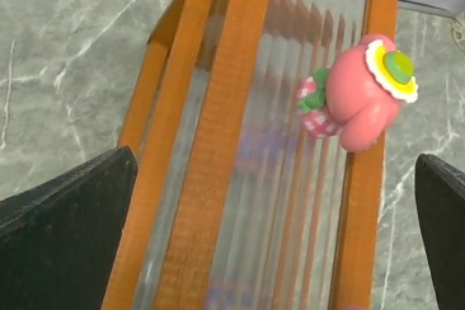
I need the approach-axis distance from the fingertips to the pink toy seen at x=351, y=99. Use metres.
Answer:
approx. 0.063 metres
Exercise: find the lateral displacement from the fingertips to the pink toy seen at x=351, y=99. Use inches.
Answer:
right: 1.2 inches
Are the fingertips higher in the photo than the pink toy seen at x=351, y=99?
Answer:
no
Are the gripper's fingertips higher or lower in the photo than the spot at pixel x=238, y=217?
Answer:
higher
